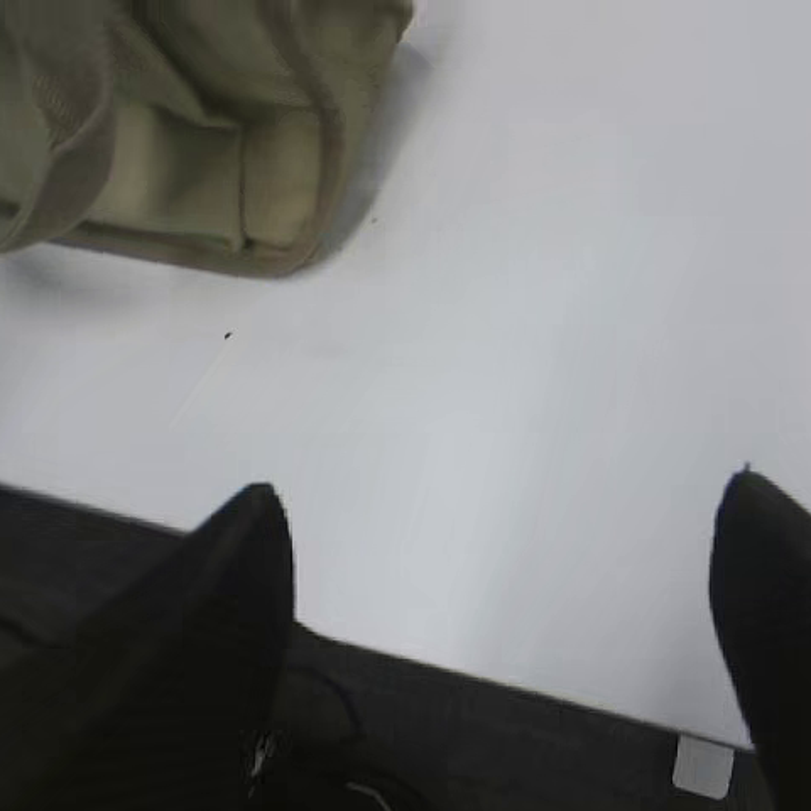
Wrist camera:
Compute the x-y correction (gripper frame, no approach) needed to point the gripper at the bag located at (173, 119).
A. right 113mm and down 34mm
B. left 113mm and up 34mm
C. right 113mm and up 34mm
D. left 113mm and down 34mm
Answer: B. left 113mm and up 34mm
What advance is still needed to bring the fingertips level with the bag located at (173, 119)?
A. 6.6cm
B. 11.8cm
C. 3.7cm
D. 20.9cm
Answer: D. 20.9cm
